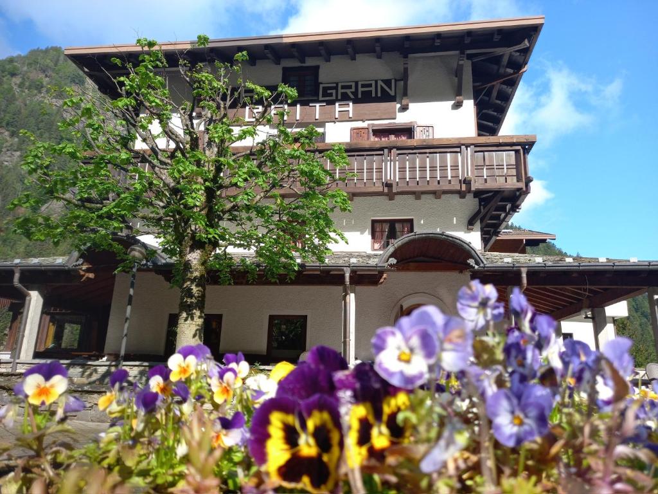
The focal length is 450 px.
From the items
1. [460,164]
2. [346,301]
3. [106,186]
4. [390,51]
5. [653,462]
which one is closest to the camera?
[653,462]

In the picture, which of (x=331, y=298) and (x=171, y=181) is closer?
(x=171, y=181)

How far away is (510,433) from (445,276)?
36.6 feet

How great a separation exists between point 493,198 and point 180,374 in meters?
11.2

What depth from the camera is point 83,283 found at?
12.8 metres

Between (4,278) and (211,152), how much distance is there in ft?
23.6

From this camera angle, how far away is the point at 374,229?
12.5 meters

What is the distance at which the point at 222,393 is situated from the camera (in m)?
1.36

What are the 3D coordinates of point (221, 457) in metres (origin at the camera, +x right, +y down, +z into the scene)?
(-0.27, 0.54, 1.16)

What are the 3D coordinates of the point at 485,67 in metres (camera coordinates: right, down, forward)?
(4.80, -5.50, 13.95)

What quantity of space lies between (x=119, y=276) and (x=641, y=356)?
91.4 ft

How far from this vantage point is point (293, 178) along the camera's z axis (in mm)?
9531

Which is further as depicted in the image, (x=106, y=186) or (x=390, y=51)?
(x=390, y=51)

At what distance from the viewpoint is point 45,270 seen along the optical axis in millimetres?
10883

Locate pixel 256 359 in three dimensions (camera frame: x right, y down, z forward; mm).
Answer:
(-1881, 2892, 11719)

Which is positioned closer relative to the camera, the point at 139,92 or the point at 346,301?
the point at 139,92

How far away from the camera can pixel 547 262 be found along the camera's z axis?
30.3ft

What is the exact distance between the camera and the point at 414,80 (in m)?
13.7

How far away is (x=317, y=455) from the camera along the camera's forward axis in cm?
86

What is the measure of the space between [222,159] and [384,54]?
8.74 metres

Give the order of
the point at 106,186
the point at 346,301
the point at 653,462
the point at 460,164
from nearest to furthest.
the point at 653,462, the point at 106,186, the point at 346,301, the point at 460,164

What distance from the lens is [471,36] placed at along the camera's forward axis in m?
12.7

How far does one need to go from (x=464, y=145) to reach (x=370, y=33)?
4.34 metres
